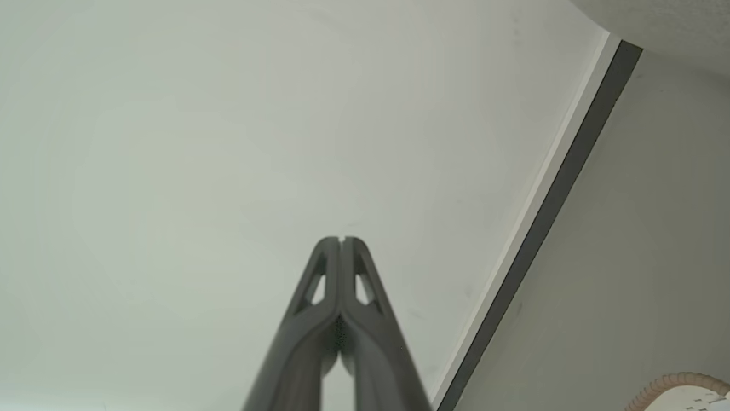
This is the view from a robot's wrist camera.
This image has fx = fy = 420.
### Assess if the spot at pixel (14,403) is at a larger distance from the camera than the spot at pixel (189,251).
Yes

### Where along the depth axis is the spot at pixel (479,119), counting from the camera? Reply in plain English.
66.3 cm from the camera.

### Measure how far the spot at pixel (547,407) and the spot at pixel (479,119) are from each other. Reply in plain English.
Close to 51.6 cm.

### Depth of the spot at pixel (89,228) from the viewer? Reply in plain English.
I'd estimate 69.5 cm.

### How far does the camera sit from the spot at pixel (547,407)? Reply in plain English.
I'd say 72.9 cm.

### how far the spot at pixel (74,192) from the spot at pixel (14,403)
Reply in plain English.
About 62.3 cm apart.

